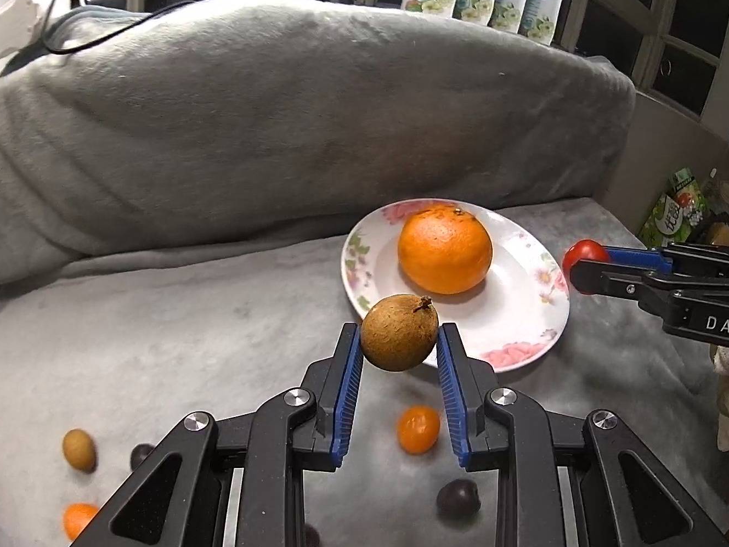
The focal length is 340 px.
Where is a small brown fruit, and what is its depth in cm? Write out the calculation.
Position in the image: (399, 331)
Edge pixels: (397, 371), (401, 294)
Span in the image = sqrt((401 - 397)^2 + (371 - 294)^2) = 77 px
Actual span ≈ 2.6 cm
Distance from the camera = focal length * actual span / span in the image = 340 * 2.6 / 77 = 11.5 cm
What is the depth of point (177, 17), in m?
0.15
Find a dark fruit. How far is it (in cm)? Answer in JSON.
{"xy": [459, 496], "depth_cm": 13.6}
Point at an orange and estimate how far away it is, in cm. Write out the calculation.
Position in the image: (444, 249)
Edge pixels: (397, 249), (492, 249)
Span in the image = 492 - 397 = 95 px
Actual span ≈ 7.0 cm
Distance from the camera = focal length * actual span / span in the image = 340 * 7.0 / 95 = 25.1 cm
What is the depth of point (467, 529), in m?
0.13
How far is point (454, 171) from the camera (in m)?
0.32
